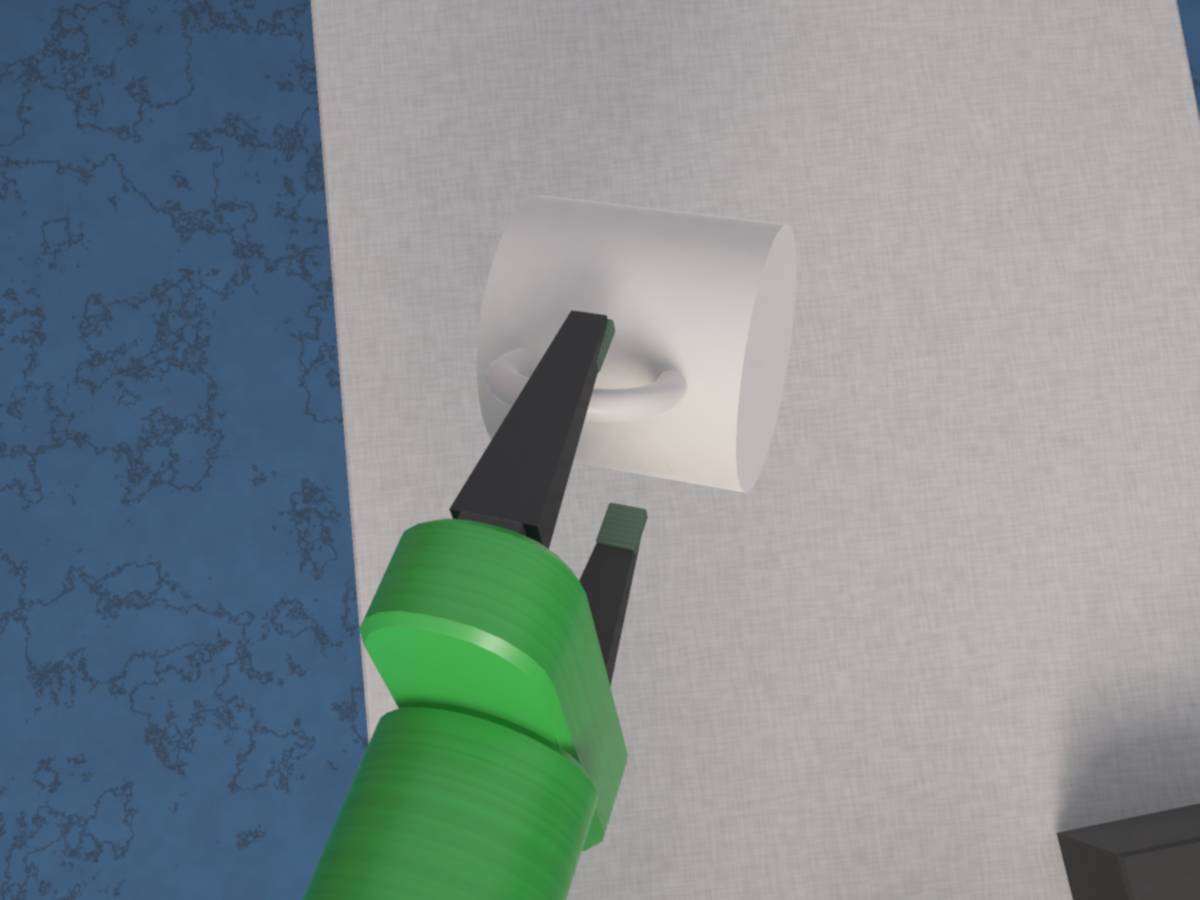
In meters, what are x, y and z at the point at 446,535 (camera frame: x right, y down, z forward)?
(-0.038, 0.021, 0.326)

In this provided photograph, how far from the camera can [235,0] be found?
65.22 inches

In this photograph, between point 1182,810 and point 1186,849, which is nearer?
point 1186,849

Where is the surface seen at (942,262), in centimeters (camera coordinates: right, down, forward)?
(20.5, -11.2, 79.6)

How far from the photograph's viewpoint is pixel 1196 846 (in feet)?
2.144

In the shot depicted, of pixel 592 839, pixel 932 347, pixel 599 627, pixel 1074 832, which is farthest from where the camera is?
pixel 932 347

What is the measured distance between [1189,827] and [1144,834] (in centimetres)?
2.2

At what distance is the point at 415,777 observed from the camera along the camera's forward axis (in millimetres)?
332

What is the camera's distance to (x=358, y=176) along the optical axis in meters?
0.803

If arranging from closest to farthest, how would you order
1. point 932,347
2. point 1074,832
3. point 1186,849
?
1. point 1186,849
2. point 1074,832
3. point 932,347

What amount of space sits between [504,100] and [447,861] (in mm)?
583

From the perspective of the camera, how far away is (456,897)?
31.5cm

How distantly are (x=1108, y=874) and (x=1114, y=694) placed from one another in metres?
0.118

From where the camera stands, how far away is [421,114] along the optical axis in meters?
0.810

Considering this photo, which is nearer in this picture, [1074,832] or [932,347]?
[1074,832]

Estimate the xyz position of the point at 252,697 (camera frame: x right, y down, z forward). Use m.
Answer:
(-0.396, 0.282, 1.516)

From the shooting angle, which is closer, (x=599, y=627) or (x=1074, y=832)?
(x=599, y=627)

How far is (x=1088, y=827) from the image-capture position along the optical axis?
0.737m

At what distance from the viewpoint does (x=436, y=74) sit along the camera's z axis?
81.4cm

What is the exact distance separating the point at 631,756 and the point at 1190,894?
0.291 meters

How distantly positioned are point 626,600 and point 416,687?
12.5 cm

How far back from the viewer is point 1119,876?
657mm

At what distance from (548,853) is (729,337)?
159mm
